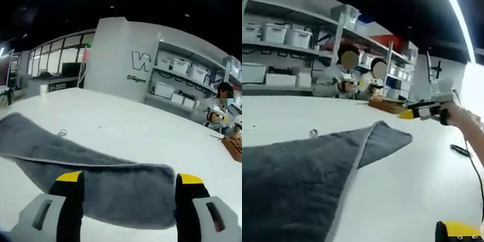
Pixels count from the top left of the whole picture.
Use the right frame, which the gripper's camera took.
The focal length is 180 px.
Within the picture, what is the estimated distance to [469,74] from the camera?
519.0cm

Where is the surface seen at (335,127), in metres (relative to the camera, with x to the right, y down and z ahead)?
(-0.097, 0.022, 0.632)

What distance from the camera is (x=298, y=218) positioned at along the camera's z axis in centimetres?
18.0

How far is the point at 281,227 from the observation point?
0.516ft

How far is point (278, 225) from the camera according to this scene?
0.158 meters

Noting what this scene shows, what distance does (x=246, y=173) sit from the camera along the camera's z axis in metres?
0.228

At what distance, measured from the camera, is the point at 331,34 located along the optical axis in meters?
3.231

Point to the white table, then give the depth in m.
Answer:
(394, 197), 0.295 m

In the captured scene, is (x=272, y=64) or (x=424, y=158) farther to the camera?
(x=272, y=64)

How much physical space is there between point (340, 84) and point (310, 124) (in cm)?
115.9

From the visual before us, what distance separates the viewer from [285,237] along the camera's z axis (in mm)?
147

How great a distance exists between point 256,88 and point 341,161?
2127mm

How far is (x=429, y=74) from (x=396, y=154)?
1.803 m

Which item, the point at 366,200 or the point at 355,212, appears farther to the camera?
the point at 366,200

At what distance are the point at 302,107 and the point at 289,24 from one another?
242.5 cm

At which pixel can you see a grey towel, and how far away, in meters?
[271, 197], 0.197 meters

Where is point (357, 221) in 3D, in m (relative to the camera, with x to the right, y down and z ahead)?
(-0.003, 0.135, 0.217)

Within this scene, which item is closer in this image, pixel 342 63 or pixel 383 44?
pixel 342 63

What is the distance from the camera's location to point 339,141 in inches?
18.50
